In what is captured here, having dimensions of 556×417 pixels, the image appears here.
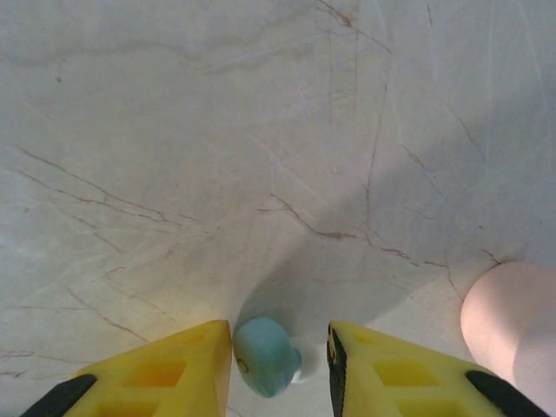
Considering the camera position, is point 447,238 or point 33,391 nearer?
point 33,391

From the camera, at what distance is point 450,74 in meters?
0.093

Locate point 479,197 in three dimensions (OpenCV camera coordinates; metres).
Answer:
(0.067, -0.004, 0.110)

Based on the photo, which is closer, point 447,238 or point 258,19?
point 258,19

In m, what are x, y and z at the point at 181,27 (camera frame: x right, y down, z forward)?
(-0.019, -0.037, 0.069)

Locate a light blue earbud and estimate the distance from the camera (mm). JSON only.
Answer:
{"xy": [262, 354], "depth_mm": 85}

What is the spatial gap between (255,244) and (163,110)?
3.9cm

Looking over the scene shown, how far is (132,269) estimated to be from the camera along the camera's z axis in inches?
3.19

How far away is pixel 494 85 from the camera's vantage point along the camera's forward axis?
0.098 meters

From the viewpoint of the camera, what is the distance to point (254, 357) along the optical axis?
0.281 ft

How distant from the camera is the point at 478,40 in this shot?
92mm

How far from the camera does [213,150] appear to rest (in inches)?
3.10

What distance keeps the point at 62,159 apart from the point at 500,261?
140mm

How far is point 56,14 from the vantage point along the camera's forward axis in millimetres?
62

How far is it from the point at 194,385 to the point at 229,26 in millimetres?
71

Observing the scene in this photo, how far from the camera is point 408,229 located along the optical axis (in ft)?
0.342

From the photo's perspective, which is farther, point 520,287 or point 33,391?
point 520,287
